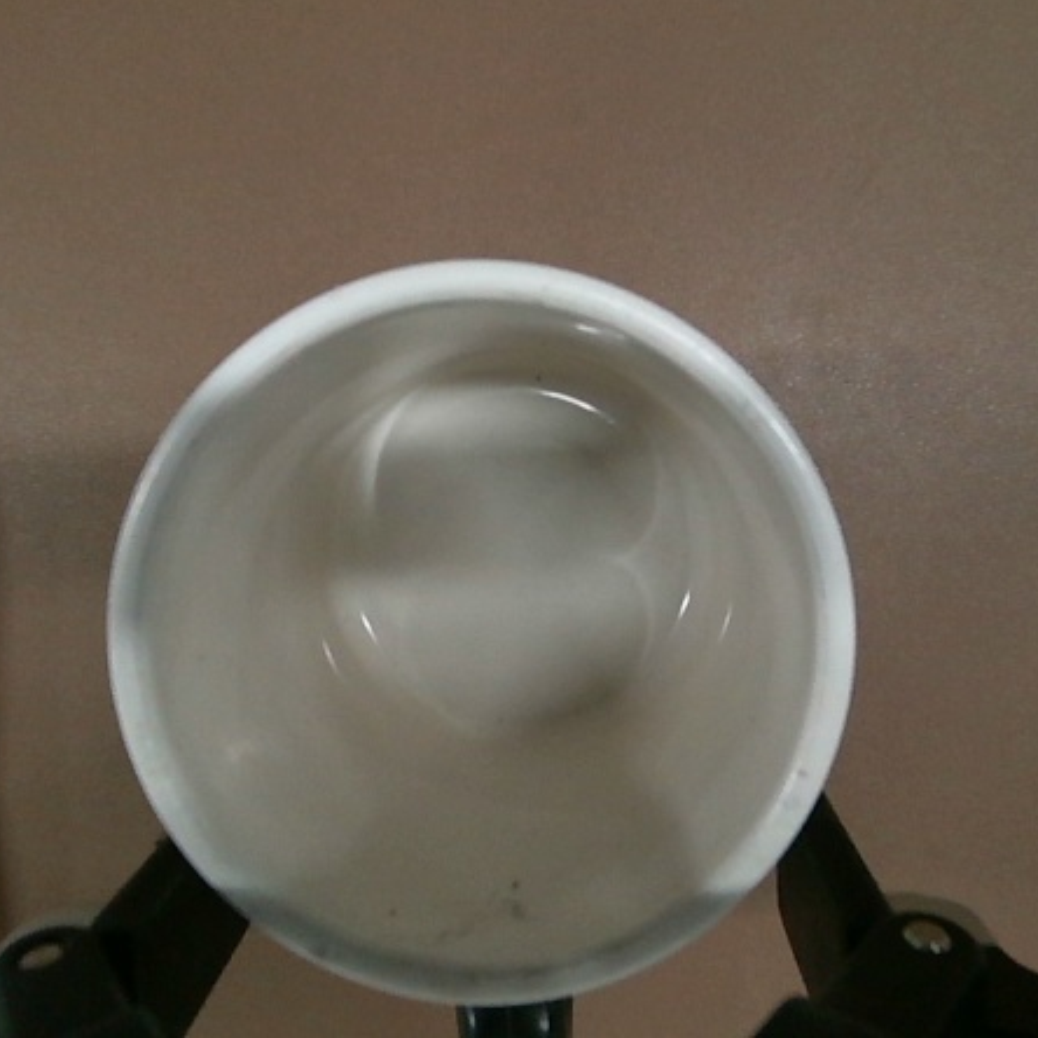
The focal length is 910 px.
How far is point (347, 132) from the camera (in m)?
0.202
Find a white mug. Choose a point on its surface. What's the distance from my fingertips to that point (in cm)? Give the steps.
Where the fingertips would meet: at (514, 810), depth: about 16.4 cm
White mug: at (482, 594), depth: about 19.6 cm
Forward = object depth - fingertip depth = 19.6 - 16.4 = 3.2 cm
Right of the fingertips: about -0.9 cm
Down from the fingertips: about -3.5 cm
Straight-line distance = sqrt(forward^2 + right^2 + down^2) = sqrt(3.2^2 + (-0.9)^2 + (-3.5)^2) = 4.8 cm
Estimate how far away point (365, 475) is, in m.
0.191
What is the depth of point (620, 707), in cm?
19.2
